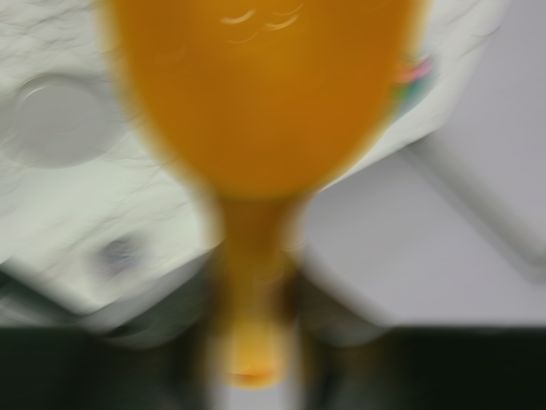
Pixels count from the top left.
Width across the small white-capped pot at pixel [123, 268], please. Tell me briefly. 5.5cm
